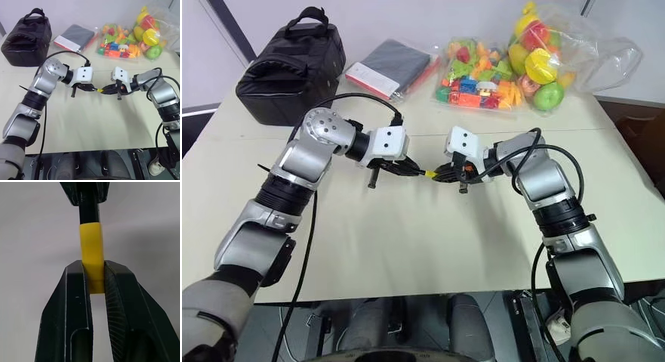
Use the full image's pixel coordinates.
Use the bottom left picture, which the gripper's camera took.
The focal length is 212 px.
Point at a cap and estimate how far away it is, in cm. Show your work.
Position in the image: (90, 244)
Endpoints: (90, 223), (95, 293)
Apparent span = √((95 − 90)² + (293 − 223)²) = 70 px
Actual span ≈ 3.1 cm
Distance = focal length × actual span / apparent span = 212 × 3.1 / 70 = 9.4 cm
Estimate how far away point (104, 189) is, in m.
0.10
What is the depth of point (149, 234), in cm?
17.7
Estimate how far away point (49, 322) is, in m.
0.06
